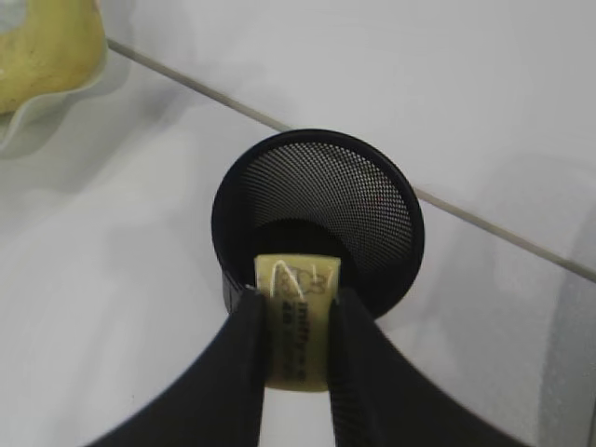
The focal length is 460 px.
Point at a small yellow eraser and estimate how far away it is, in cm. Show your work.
Pixel: (299, 284)
Endpoints: (292, 389), (298, 255)
Size in the image = √((298 − 292)² + (389 − 255)²) = 134 px
Real size ≈ 3.3 cm
Distance from the camera = focal length × real size ÷ size in the image = 460 × 3.3 ÷ 134 = 11.3 cm
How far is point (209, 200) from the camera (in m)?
0.283
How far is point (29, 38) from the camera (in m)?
0.234
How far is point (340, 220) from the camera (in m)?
0.251
